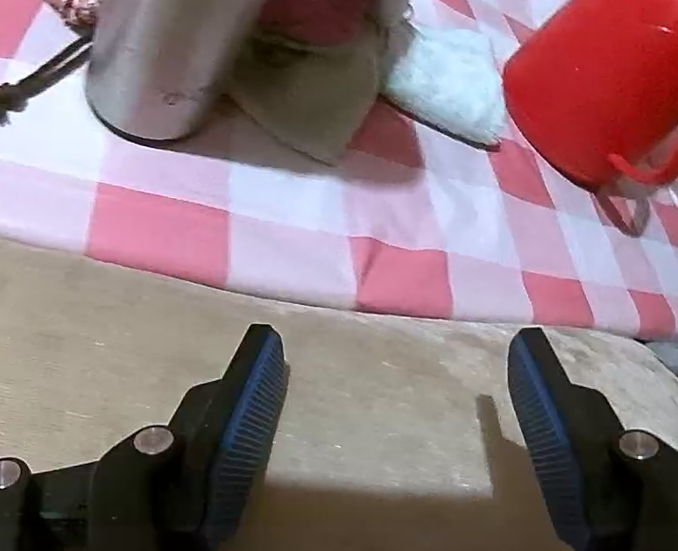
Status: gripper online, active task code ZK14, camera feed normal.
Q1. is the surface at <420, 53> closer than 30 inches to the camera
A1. yes

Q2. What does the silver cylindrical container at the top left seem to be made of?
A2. It seems to be made of metal.

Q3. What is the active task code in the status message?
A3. ZK14

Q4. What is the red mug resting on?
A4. The red mug is on a checked cloth.

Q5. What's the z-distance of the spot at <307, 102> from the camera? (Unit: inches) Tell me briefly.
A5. Depth: 10.2 inches.

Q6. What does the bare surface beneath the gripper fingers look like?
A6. It is a tan or light brown surface with some worn-looking patches.

